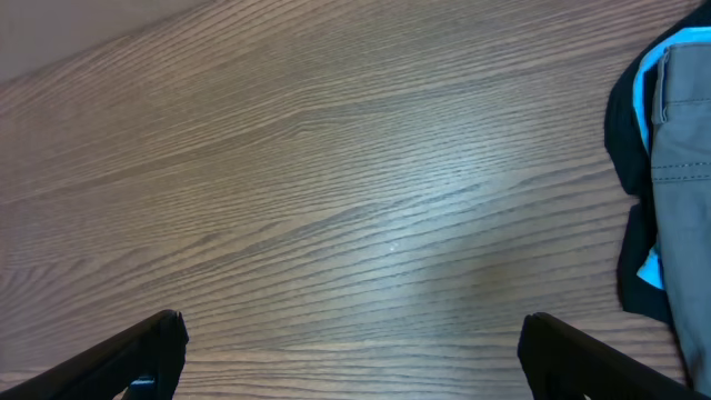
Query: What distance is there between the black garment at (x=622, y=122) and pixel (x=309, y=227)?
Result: They're about 26.9 cm apart.
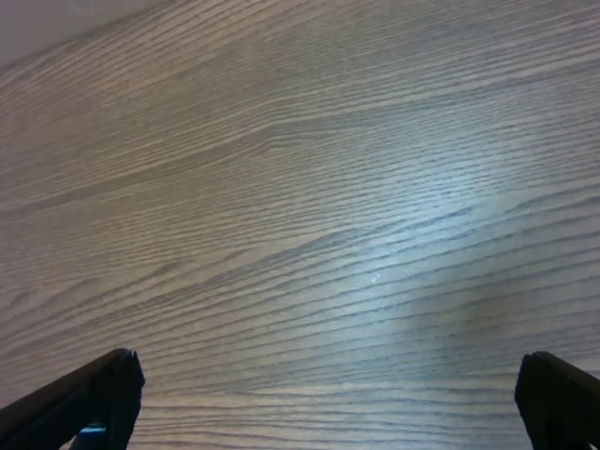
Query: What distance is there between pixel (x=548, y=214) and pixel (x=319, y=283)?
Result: They're about 17.9 cm apart.
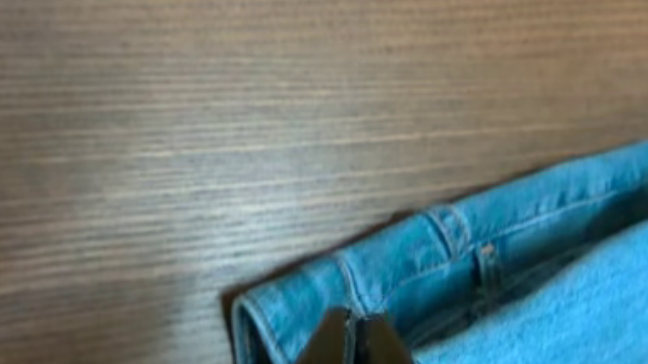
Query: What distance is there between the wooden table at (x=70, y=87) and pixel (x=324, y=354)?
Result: They're about 15.9 cm apart.
